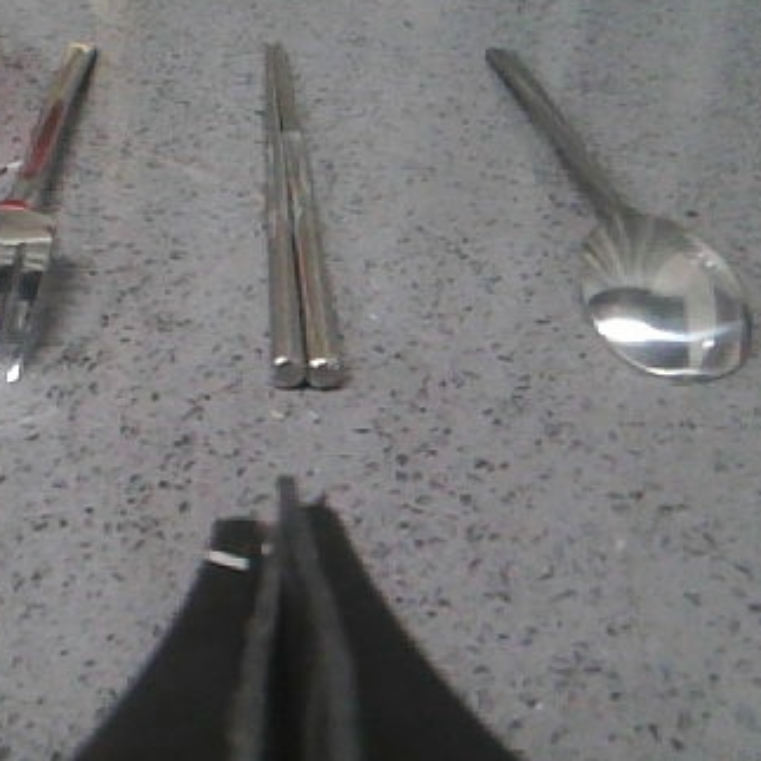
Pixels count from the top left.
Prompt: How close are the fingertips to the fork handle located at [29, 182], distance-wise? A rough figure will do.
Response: about 0.21 metres

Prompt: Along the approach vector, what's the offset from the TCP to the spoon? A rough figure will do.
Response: about 0.15 metres

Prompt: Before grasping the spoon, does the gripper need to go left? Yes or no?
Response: no

